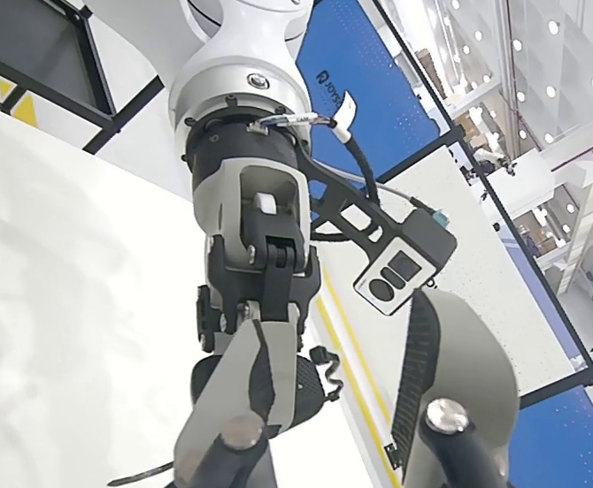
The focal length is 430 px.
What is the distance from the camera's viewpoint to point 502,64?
426.1 cm

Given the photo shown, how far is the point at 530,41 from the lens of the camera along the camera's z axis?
3.905m

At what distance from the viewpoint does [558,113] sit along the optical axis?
398.8cm

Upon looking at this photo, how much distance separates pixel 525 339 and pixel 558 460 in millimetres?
384

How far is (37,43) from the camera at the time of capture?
0.870m

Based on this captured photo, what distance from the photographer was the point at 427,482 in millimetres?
73

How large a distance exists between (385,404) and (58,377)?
121.8 centimetres

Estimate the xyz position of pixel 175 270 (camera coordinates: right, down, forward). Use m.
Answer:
(-0.137, 0.028, 0.514)

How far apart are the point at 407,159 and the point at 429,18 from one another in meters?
3.858

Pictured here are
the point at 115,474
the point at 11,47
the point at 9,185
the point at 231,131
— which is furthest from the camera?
the point at 11,47

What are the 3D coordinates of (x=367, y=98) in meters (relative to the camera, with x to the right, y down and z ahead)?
(0.252, -0.533, 1.609)

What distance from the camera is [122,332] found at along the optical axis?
0.405 meters

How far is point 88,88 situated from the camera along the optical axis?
0.903 meters

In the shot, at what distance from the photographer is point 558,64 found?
3644 millimetres

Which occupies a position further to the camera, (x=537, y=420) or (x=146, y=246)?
(x=537, y=420)

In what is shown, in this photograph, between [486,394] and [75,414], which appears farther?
[75,414]

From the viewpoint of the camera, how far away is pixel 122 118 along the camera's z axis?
82.2 centimetres

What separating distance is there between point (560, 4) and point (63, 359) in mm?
3921

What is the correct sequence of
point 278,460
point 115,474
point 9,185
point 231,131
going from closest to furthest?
point 231,131 → point 115,474 → point 9,185 → point 278,460

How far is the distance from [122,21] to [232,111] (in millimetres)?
91

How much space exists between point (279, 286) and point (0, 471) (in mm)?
227

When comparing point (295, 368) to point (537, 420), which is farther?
point (537, 420)

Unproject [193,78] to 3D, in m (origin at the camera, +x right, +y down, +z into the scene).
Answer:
(-0.051, -0.083, 0.232)
